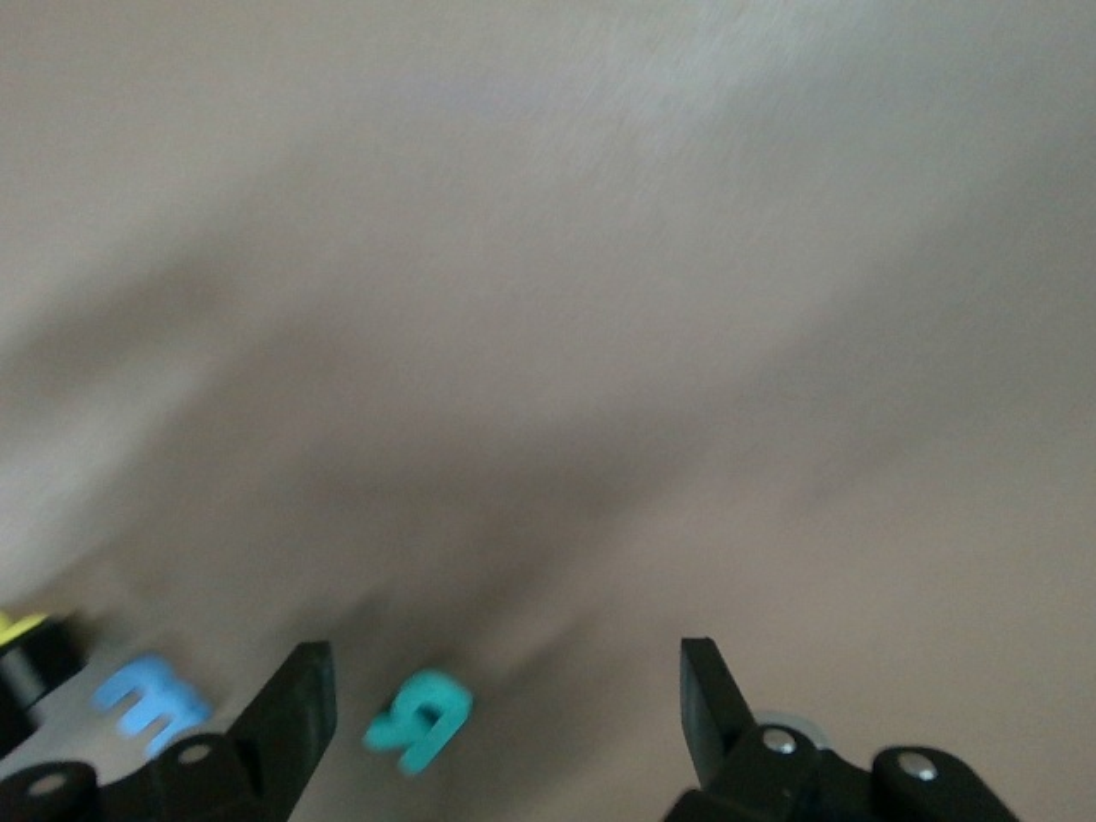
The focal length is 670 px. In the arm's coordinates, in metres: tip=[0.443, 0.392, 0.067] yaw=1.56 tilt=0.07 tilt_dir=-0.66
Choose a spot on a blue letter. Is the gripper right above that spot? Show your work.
Blue letter: pixel (153, 702)
Spot straight below the gripper: (527, 546)
Gap right in the image ≈ -0.136 m
Gap up in the image ≈ -0.055 m
Image right, in the arm's axes = (cos(yaw), sin(yaw)) = (cos(1.56), sin(1.56)) = (0.011, 1.000)
Image up, in the arm's axes = (-sin(yaw), cos(yaw)) = (-1.000, 0.011)
Move = gap right × image right + gap up × image up = -0.136 × (0.011, 1.000) + (-0.055) × (-1.000, 0.011) = (0.054, -0.137) m
Goal = tip + move = (0.443, 0.392) + (0.054, -0.137) = (0.497, 0.255) m
Length of the move = √(0.054² + (-0.137)²) = 0.147 m
Lined up (within 0.02 m)? 0.147 ≥ 0.02, so no
